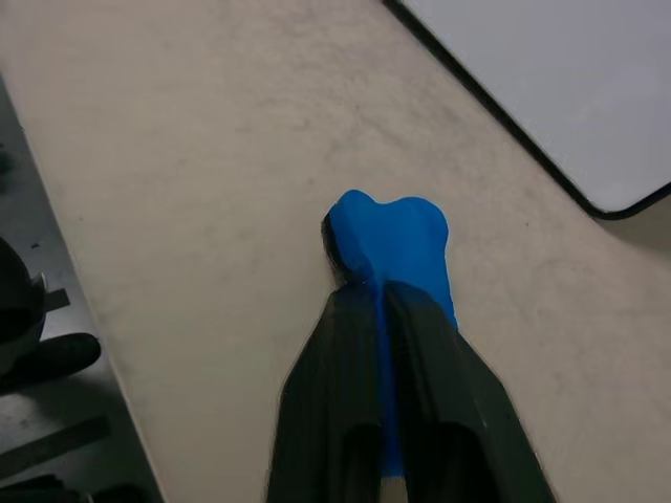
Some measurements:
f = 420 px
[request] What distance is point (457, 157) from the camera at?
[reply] ~18.4 centimeters.
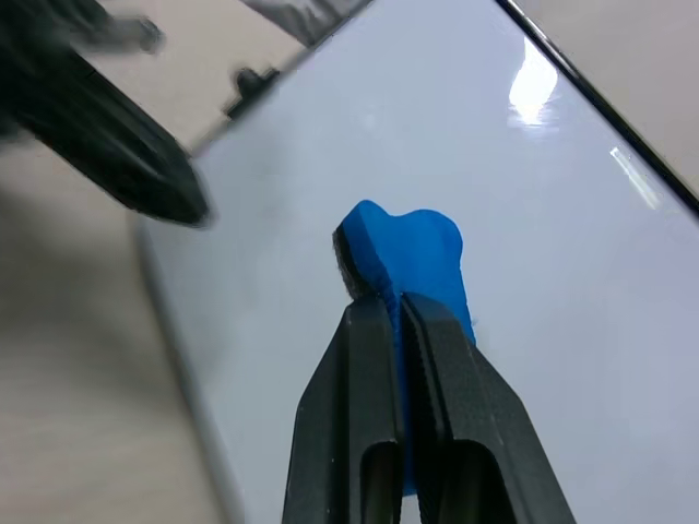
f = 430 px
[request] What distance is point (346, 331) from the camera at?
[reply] ~7.7 centimeters.
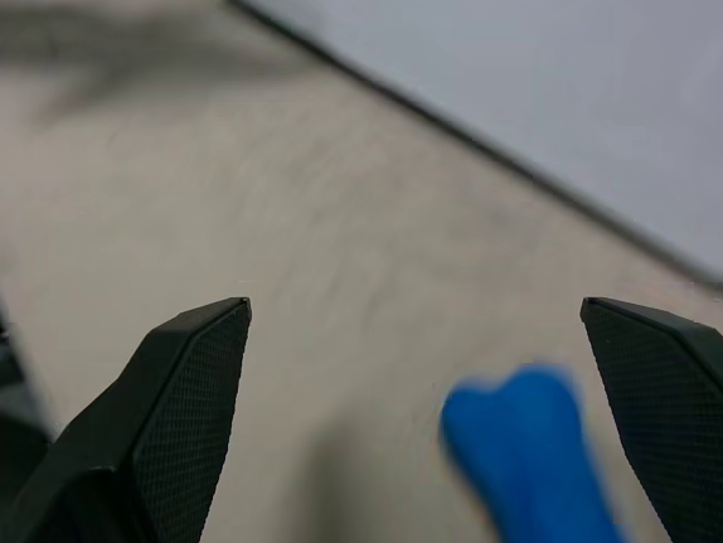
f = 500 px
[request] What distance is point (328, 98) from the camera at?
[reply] ~23.4 centimeters.
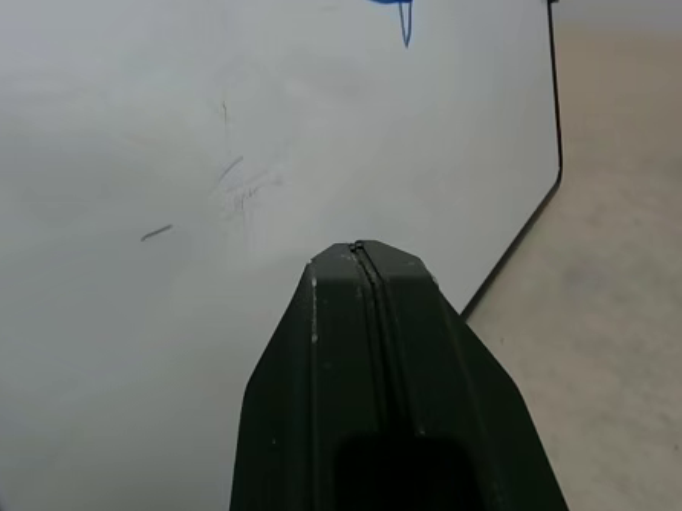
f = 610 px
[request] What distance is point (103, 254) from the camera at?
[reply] ~10.4 centimeters.
